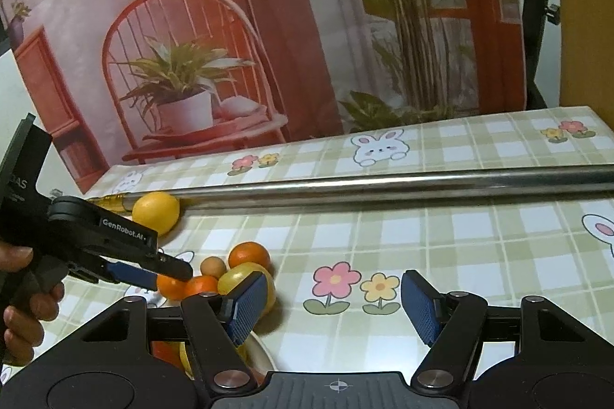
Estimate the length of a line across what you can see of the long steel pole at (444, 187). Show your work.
Actual span ≈ 2.6 cm
Endpoints: (443, 171), (445, 199)
Apparent span = √((445 - 443)² + (199 - 171)²) = 28 px
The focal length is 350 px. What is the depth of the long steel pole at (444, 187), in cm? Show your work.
Distance from the camera = focal length · actual span / apparent span = 350 · 2.6 / 28 = 32.5 cm
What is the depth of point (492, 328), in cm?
8.5
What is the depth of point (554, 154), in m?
0.341
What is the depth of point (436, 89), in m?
0.625
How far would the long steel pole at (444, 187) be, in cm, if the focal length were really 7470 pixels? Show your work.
Distance from the camera = focal length · actual span / apparent span = 7470 · 2.6 / 28 = 693.6 cm
